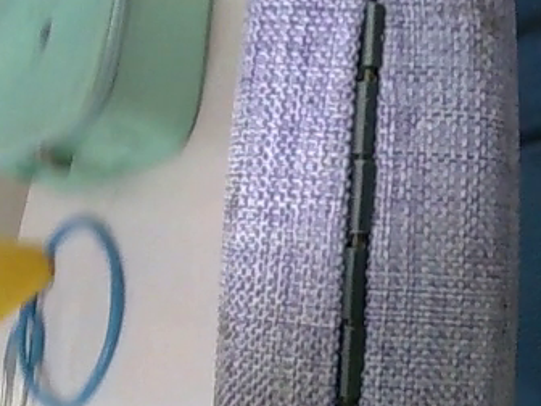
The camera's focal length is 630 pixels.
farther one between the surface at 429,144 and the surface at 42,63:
the surface at 42,63
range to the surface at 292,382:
2.6 inches
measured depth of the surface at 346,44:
2.7 inches
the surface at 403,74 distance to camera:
2.6 inches
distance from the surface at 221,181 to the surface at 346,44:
16.8 inches
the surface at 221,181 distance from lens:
19.4 inches
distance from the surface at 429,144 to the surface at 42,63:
21.8 inches
